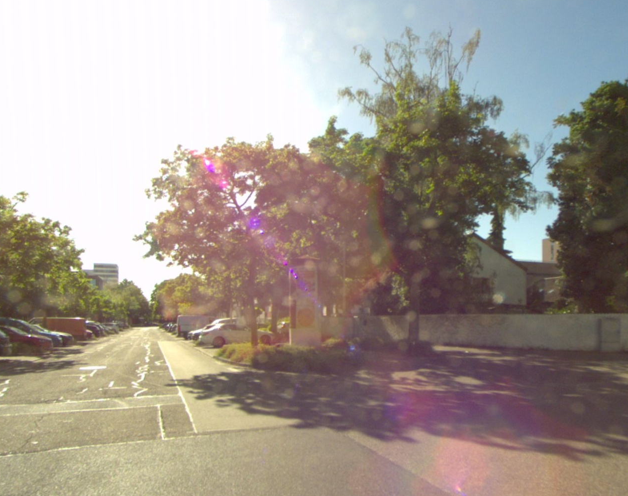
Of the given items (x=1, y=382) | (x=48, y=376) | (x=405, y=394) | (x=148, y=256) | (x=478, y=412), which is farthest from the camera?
(x=148, y=256)

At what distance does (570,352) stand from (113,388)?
58.0ft

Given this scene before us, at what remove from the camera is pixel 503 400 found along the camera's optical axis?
909 centimetres

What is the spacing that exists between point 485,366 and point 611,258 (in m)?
9.12

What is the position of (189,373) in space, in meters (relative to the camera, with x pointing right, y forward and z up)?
(-3.80, 13.72, -3.88)

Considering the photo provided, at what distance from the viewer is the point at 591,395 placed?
9.72 metres

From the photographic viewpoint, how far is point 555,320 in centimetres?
1901

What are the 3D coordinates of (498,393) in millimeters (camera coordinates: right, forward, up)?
(4386, 10155, -3435)

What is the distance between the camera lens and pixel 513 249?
42.2 metres

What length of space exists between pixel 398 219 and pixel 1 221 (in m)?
17.7

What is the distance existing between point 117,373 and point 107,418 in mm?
6855

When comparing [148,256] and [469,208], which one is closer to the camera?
[469,208]

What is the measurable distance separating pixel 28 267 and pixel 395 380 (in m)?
18.7

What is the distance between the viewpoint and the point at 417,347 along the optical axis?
16908 millimetres

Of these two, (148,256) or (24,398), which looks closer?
(24,398)

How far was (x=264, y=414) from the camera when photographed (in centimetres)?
762

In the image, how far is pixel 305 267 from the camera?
19.2 m

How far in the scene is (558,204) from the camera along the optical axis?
872 inches

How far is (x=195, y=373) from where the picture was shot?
13.8 meters

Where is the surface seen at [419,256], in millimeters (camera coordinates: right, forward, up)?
(3409, 14453, -327)

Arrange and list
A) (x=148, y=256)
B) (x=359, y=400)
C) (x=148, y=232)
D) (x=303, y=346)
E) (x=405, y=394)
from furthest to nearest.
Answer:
(x=303, y=346) → (x=148, y=256) → (x=148, y=232) → (x=405, y=394) → (x=359, y=400)

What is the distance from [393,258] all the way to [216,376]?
7652 millimetres

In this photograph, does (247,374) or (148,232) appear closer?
(247,374)
